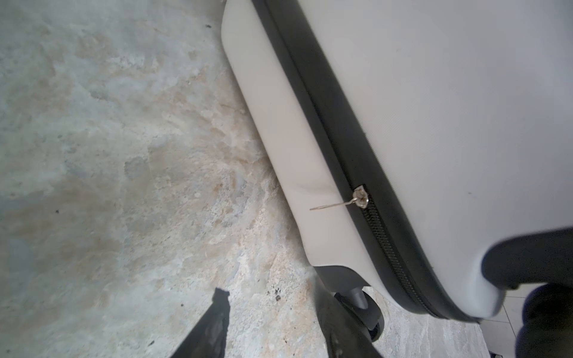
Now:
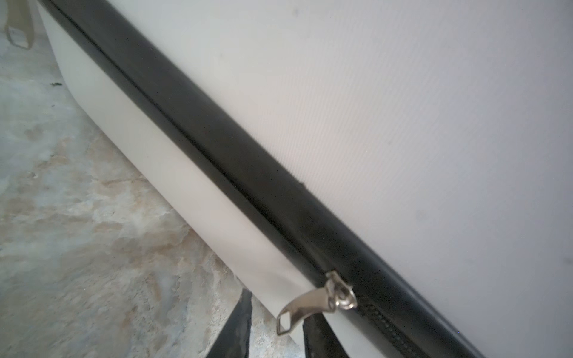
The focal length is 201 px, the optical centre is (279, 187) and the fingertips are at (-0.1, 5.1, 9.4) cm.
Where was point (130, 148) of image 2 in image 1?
[250, 91]
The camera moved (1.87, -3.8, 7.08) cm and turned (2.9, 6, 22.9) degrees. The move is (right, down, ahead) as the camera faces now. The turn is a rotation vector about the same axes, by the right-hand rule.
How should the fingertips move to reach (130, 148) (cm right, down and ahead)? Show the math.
In image 1: (250, 91)
Lens distortion: small
Corrected for the turn = (250, 91) rotated by (-2.9, -6, -22.9) degrees = (196, 123)
Parallax in x = 196 - 130 = 66 px
Pixels from centre = 196 - 279 = -83 px
Depth = (focal length * move right - pixels from centre * move ahead) / parallax = (201 * 1.87 - (-83) * 7.08) / 66 = (375.87 - (-587.64)) / 66 = 963.51 / 66 = 14.6 cm
Right of the camera = (x - centre x) * depth / focal length = (130 - 279) * 14.6 / 201 = -10.8 cm
Down from the camera = (y - centre y) * depth / focal length = (148 - 187) * 14.6 / 201 = -2.8 cm
From the fingertips = (right, down, depth) - fingertips = (-10.8, -2.8, 14.6) - (-0.1, 5.1, 9.4) = (-10.7, -7.9, 5.2) cm
If I closed now, would that point be between the fingertips? no
